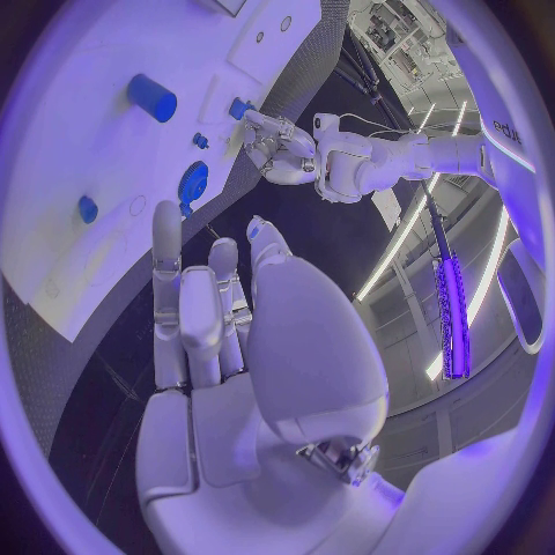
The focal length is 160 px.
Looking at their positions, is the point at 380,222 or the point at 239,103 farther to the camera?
the point at 380,222

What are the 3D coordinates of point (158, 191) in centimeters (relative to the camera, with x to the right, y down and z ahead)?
(-14.9, -9.0, 16.1)

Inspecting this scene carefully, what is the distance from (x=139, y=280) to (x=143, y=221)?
4.85 inches

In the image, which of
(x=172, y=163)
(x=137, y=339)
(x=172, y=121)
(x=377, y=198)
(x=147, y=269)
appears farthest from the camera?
(x=377, y=198)

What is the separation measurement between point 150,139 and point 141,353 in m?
0.784

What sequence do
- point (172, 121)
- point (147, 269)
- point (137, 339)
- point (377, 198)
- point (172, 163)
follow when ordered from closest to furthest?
point (172, 121) < point (172, 163) < point (147, 269) < point (137, 339) < point (377, 198)

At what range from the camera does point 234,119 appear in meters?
0.195

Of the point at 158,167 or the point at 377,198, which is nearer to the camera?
the point at 158,167

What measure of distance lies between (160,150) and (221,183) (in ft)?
0.803

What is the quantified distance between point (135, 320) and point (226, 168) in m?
0.710

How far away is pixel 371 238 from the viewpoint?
42.21 inches

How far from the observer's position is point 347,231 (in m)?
1.059

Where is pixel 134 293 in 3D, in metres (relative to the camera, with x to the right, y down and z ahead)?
(-0.269, 0.025, 0.234)

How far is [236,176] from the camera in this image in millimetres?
422

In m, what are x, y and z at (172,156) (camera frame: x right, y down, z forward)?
(-0.122, -0.118, 0.147)

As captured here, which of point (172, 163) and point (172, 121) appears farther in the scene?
point (172, 163)

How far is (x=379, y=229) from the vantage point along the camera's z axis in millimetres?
1043

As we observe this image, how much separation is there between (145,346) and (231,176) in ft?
2.381

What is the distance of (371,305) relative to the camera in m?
3.033

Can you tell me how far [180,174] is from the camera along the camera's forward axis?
0.607ft

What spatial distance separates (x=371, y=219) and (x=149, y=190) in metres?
1.283

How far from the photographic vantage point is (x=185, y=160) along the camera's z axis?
0.175m

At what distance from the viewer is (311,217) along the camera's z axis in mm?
1031
